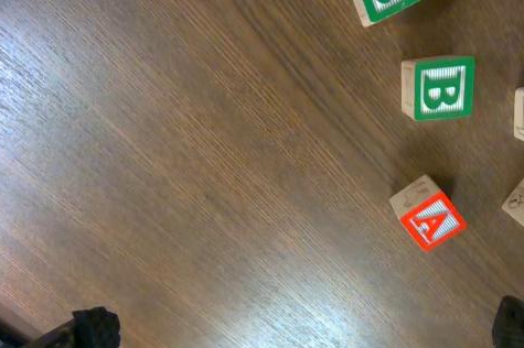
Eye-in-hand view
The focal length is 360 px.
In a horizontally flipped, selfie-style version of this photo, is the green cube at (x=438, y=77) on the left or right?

left

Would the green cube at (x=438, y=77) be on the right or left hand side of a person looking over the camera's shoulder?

right

